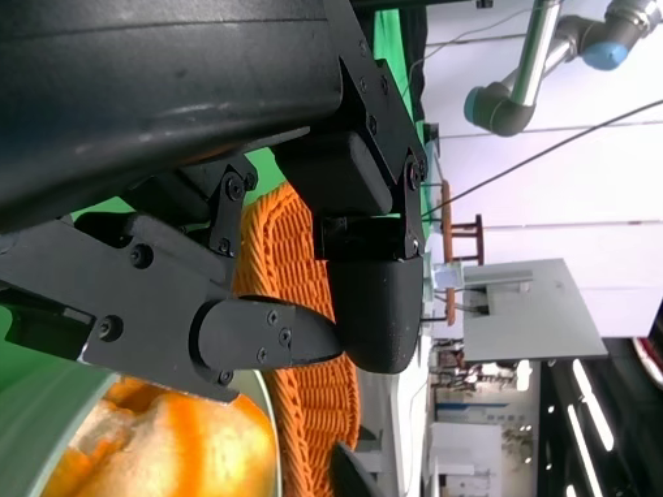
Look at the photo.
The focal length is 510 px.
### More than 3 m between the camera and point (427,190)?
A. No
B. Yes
A

